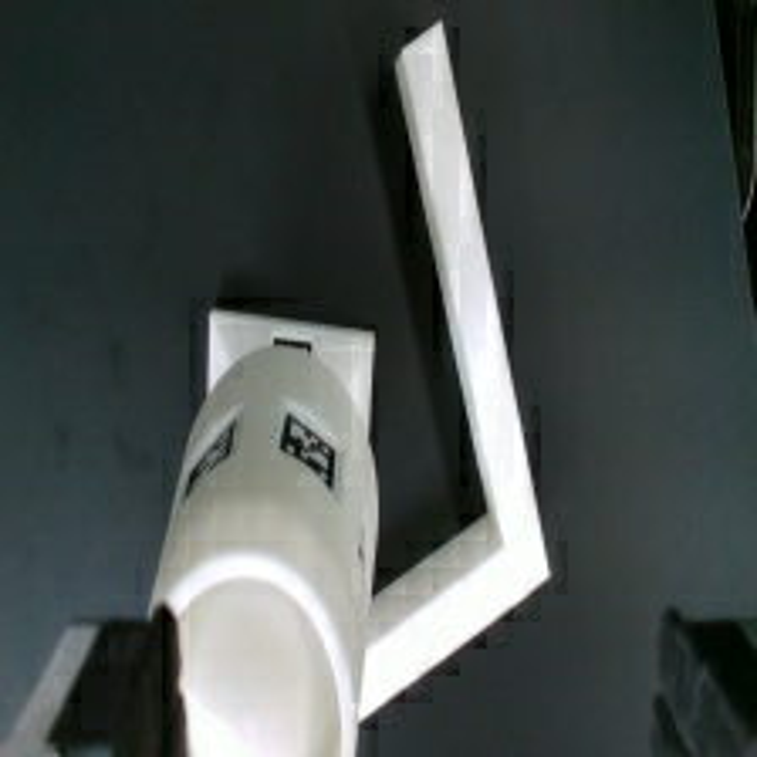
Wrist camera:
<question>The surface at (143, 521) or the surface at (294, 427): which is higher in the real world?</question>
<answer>The surface at (294, 427).</answer>
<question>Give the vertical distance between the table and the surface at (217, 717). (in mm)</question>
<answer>Approx. 150 millimetres.</answer>
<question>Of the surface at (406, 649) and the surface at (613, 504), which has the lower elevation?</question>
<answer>The surface at (613, 504).</answer>
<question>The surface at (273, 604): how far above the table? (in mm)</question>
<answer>Approx. 148 millimetres.</answer>
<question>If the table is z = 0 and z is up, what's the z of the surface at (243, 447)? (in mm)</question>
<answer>Approx. 116 millimetres.</answer>
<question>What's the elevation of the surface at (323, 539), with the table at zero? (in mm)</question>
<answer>Approx. 136 millimetres.</answer>
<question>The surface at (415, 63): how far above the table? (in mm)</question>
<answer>Approx. 31 millimetres.</answer>
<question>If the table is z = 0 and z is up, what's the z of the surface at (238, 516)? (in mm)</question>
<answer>Approx. 142 millimetres.</answer>
